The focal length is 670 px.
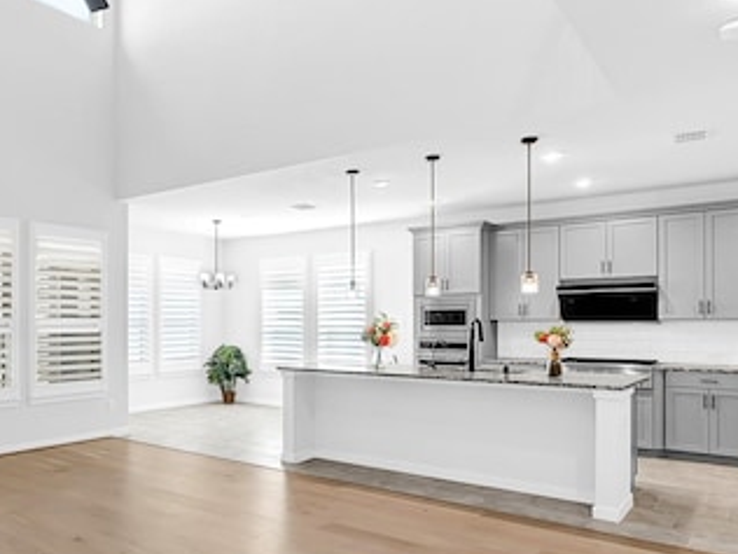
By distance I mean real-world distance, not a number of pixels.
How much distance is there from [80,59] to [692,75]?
5714mm

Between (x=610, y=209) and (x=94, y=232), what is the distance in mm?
5673

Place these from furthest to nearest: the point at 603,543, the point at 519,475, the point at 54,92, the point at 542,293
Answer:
the point at 542,293, the point at 54,92, the point at 519,475, the point at 603,543

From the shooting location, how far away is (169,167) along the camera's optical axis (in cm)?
691

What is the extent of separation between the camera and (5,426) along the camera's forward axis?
598 centimetres

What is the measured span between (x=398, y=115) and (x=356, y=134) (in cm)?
40

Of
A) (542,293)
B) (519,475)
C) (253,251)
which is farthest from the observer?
(253,251)

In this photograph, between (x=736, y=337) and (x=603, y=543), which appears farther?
(x=736, y=337)

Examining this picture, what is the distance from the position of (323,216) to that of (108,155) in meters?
3.00

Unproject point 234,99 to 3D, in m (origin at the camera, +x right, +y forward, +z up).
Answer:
(-1.33, 6.48, 1.70)

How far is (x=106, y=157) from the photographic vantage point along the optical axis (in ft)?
23.8

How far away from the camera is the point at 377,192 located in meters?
7.60

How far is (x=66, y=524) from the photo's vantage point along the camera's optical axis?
3.92 meters

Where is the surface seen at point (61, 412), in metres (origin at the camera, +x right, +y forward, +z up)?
(-3.27, 6.55, -1.43)

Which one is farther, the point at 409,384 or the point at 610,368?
the point at 610,368

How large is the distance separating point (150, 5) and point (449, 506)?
19.5 ft

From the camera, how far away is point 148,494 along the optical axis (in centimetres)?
473

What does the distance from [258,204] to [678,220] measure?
444cm

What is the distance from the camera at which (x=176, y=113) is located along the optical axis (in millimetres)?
6872

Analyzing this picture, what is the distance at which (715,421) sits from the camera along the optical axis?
705cm

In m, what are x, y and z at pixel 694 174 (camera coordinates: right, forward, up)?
(3.01, 7.26, 0.94)

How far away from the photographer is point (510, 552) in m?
3.92

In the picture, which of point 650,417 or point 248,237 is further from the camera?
point 248,237
